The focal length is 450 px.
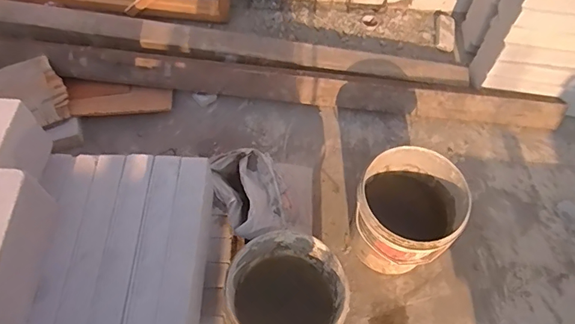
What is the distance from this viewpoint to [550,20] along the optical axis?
4.972 feet

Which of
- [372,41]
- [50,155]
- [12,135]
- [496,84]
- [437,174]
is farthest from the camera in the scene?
[372,41]

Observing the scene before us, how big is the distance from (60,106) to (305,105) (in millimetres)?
926

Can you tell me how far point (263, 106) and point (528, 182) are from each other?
1.045 meters

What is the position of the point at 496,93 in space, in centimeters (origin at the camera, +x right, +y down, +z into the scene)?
(82.1, -26.8, 174.9)

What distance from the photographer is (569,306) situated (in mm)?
1466

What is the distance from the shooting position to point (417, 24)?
6.689 ft

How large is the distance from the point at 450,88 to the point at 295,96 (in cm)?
61.8

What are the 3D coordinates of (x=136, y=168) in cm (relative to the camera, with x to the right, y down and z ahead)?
(-41.2, 1.7, 121.4)

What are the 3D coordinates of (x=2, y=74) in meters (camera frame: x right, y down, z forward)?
(-1.054, -0.321, 1.645)

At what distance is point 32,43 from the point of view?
5.871ft

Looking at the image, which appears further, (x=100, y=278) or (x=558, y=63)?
(x=558, y=63)

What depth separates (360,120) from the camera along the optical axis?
178.8 centimetres

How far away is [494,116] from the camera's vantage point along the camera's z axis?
174.2cm

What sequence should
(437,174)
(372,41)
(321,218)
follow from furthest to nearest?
(372,41) > (321,218) > (437,174)

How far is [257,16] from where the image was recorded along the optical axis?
2.038 meters

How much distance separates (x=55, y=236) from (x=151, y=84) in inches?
31.76

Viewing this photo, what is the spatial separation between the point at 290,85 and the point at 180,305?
0.972 m

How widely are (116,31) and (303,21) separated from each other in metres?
0.806

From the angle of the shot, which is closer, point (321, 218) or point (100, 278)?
point (100, 278)

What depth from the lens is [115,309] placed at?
1.028 m

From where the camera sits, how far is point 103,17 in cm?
180.4

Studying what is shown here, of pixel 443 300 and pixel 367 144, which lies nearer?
pixel 443 300
